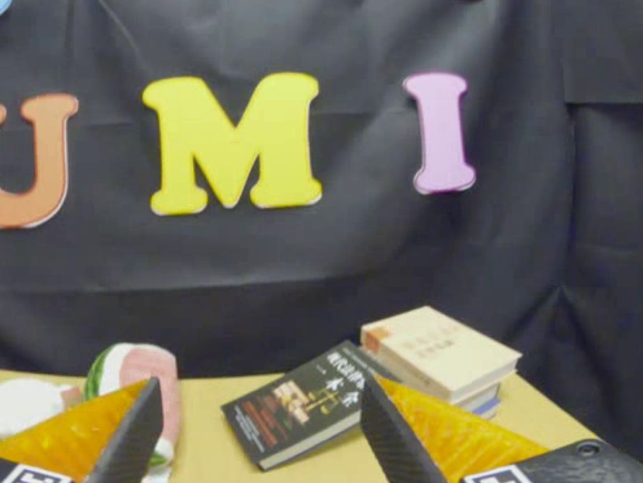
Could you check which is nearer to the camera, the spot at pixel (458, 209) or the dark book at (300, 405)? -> Of the dark book at (300, 405) and the spot at pixel (458, 209), the one nearer the lens is the dark book at (300, 405).
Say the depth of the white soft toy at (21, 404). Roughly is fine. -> The camera sees the white soft toy at (21, 404) at a depth of 47 cm.
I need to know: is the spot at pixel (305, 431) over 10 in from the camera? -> Yes
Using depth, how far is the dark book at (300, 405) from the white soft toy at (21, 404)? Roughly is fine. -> The vector from the dark book at (300, 405) to the white soft toy at (21, 404) has a length of 44 cm.
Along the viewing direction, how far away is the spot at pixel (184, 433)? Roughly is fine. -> The distance from the camera to the spot at pixel (184, 433) is 61 cm.
